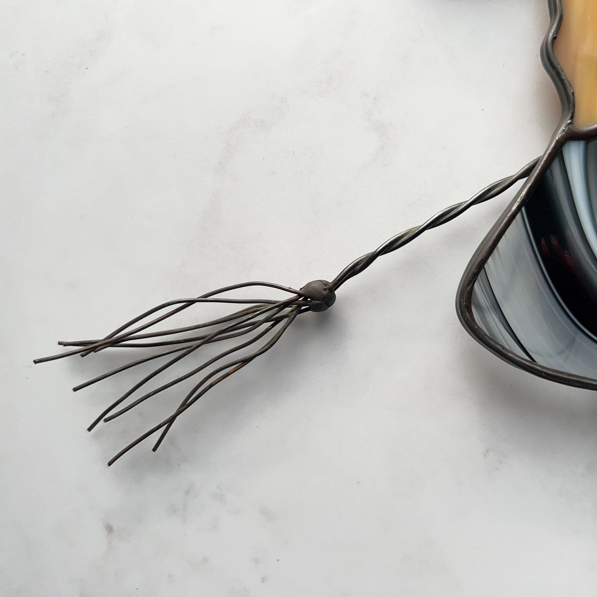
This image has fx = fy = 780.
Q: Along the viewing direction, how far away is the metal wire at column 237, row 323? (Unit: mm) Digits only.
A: 138
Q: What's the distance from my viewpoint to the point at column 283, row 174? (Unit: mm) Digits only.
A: 144
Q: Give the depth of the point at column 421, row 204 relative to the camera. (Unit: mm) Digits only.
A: 142
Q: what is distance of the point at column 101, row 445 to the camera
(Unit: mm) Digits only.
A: 145
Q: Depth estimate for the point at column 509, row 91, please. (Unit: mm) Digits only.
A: 142
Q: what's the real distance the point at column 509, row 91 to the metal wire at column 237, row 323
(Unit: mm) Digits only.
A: 65
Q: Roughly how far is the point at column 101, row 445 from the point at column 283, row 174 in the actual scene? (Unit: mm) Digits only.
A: 60
